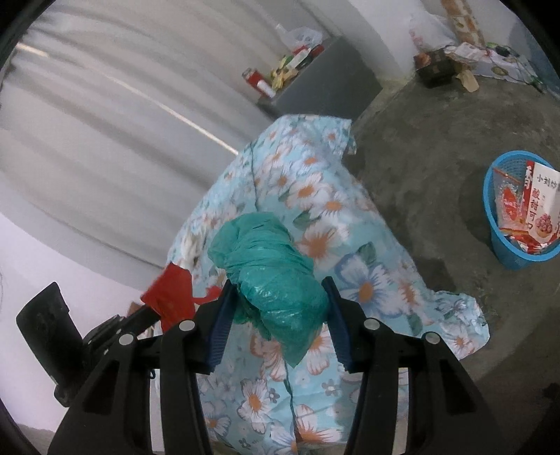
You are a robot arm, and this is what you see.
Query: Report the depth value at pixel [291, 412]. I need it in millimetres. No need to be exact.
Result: 149 mm
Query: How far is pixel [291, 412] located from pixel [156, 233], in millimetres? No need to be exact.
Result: 1468 mm
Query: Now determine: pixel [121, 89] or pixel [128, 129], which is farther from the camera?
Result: pixel [128, 129]
